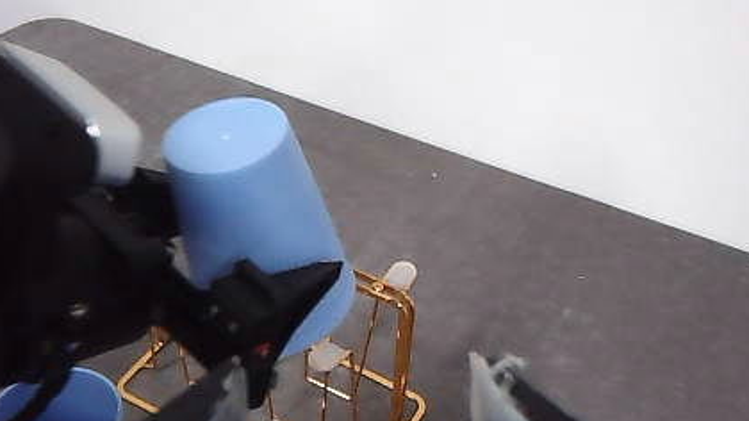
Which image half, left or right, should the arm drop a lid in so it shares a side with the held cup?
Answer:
left
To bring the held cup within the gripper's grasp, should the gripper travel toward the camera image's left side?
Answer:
yes
